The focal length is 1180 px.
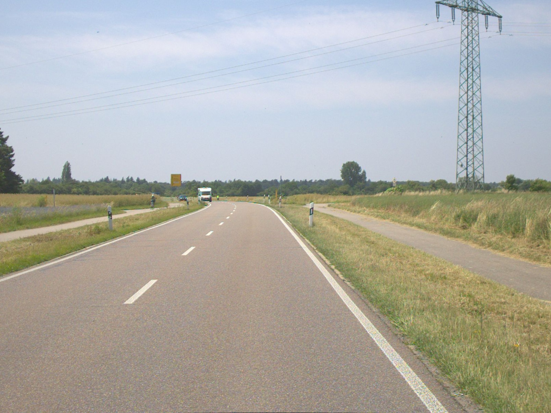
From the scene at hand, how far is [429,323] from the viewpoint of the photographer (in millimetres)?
12684

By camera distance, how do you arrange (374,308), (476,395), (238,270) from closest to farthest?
1. (476,395)
2. (374,308)
3. (238,270)

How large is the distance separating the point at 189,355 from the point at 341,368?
1524 mm

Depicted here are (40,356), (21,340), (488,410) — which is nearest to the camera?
(488,410)

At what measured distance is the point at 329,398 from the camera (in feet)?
28.4

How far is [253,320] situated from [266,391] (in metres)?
4.84

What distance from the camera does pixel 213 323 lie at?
13429 millimetres

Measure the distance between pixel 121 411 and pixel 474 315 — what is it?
685 cm

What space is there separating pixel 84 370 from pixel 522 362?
142 inches

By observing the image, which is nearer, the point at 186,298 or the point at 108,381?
the point at 108,381

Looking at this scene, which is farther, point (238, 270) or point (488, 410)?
point (238, 270)

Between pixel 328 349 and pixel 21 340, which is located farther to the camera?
pixel 21 340

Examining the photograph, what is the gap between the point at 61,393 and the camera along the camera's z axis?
887cm

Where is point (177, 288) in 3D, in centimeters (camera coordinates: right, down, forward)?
(-149, 125, 1799)

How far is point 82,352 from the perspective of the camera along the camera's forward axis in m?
11.0

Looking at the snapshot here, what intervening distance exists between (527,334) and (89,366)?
16.6 feet

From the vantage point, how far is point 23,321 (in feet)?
45.2

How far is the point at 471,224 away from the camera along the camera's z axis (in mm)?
46836

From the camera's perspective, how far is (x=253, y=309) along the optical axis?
1494 cm

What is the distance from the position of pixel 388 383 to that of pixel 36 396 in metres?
2.73

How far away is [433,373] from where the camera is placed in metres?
9.84

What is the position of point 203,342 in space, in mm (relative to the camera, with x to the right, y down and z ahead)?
(-710, 1330, 11614)

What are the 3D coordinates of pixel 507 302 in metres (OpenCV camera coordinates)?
(3.38, 1.39, 17.26)
